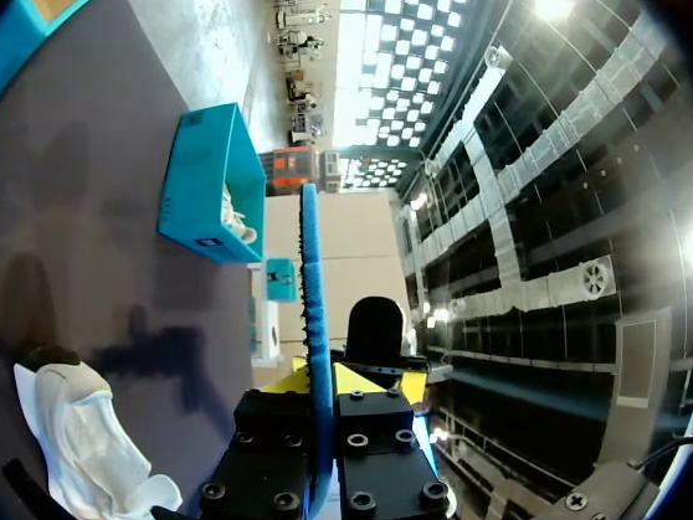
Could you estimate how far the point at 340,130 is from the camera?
25.063 ft

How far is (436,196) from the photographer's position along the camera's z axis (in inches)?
309.87

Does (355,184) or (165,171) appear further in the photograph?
(355,184)

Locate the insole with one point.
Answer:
(309, 294)

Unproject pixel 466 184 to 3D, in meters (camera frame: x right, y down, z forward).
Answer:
(3.294, -2.060, 6.447)

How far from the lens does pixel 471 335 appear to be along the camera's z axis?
6.262m

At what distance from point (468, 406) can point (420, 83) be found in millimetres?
9102

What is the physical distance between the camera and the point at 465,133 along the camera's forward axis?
19.633ft

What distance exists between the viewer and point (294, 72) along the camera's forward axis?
5881 millimetres

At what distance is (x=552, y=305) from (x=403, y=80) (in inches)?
265.61

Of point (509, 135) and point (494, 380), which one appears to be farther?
point (494, 380)

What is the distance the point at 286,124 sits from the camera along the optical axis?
6.631 metres

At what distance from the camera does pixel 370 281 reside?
2482 millimetres

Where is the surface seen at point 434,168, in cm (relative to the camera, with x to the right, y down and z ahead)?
(282.1, -291.8, 770.6)

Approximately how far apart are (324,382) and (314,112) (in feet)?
26.748

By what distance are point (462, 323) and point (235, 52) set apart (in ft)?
25.571

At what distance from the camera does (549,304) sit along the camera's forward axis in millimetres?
3745

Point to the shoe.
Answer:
(82, 438)

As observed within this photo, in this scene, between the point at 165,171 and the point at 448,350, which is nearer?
the point at 165,171
